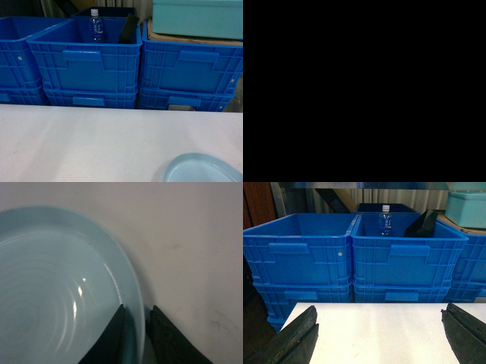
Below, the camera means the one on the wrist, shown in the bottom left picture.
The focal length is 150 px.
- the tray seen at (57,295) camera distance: 0.11 m
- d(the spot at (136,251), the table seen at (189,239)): 0.04 m
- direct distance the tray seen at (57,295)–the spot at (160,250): 0.08 m
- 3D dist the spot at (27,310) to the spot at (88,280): 0.05 m
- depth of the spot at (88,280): 0.11 m
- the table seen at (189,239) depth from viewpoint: 0.11 m
